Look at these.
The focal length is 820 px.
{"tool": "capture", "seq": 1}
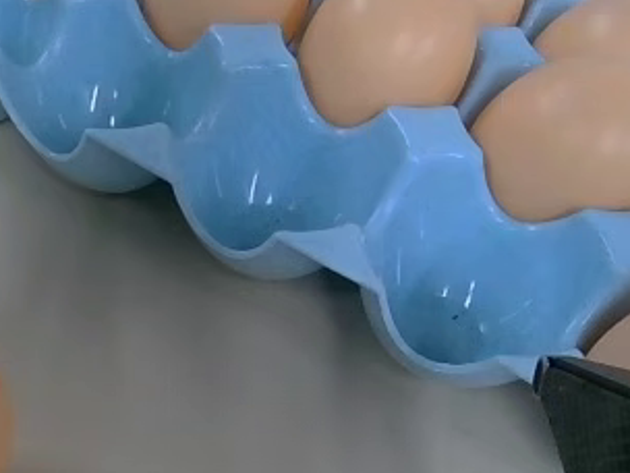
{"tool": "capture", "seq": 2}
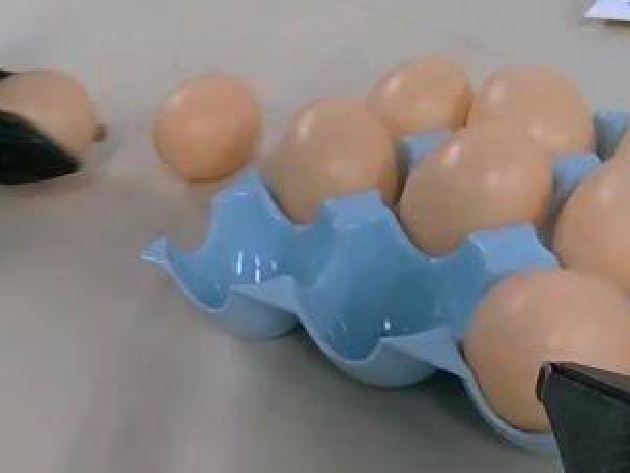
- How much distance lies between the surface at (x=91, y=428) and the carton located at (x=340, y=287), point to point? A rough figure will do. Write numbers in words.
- eight centimetres
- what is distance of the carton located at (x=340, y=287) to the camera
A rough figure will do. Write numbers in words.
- twenty-four centimetres
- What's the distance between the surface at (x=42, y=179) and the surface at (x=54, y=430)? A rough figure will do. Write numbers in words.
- fourteen centimetres
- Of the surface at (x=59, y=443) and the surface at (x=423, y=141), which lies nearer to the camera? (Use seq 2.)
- the surface at (x=59, y=443)
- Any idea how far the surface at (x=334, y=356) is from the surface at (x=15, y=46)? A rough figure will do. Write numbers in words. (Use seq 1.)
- twelve centimetres
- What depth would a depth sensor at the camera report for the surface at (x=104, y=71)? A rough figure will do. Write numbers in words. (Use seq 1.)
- twenty-one centimetres
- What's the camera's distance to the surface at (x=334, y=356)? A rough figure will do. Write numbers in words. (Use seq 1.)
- eighteen centimetres
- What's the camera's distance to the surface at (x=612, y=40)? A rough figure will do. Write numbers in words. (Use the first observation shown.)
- twenty-four centimetres
